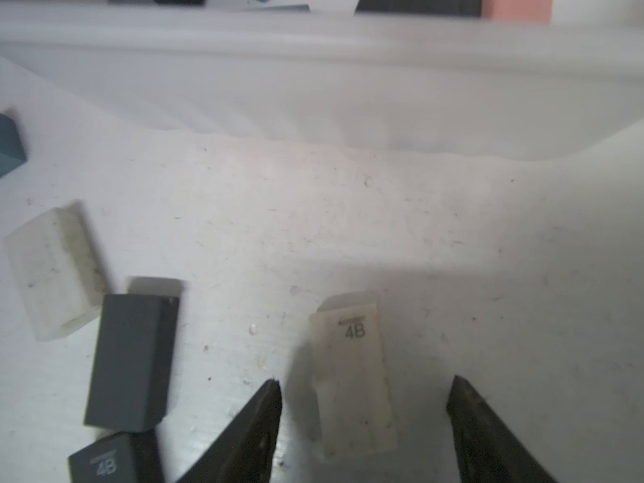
1. Please check if the grubby white eraser seen at (x=347, y=346)'s width goes beyond 4 cm.
no
2. What is the Euclidean distance between the dark eraser seen at (x=137, y=326) and the grubby white eraser seen at (x=347, y=346)?
~7.9 cm
